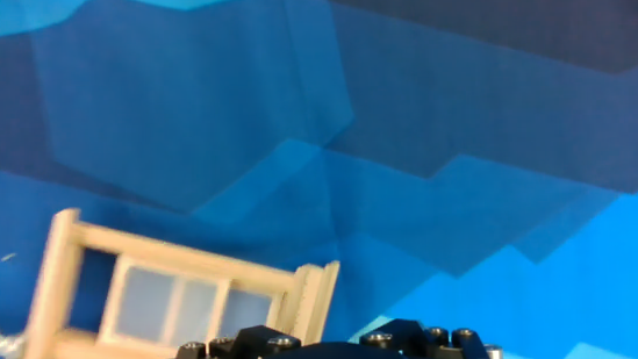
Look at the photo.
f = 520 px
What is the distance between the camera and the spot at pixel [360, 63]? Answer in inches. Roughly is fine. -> approx. 12 in
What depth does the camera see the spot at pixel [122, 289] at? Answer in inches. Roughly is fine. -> approx. 11 in
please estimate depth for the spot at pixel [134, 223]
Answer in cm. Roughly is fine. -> approx. 29 cm
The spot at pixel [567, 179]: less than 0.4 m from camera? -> yes
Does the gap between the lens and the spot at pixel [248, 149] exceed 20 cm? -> yes
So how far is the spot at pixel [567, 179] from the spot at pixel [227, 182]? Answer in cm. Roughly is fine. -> approx. 19 cm
